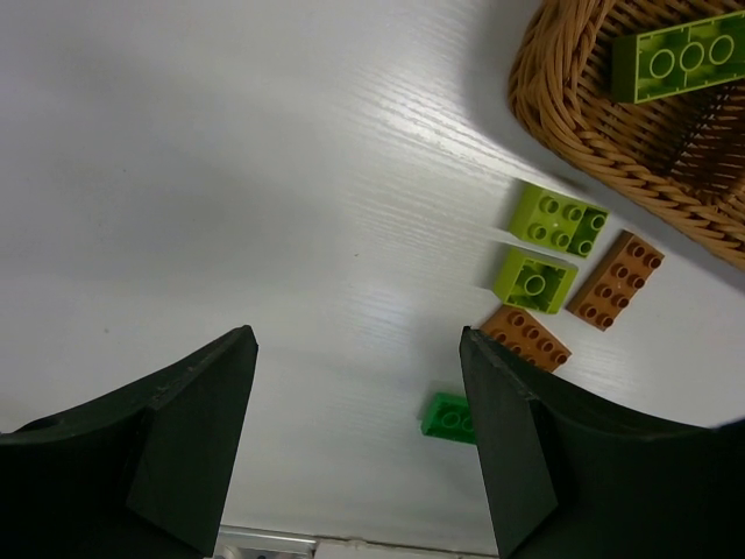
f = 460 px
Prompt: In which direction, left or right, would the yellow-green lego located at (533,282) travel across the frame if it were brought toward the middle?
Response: left

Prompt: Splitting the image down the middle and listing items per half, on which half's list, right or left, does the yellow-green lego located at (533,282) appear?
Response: right

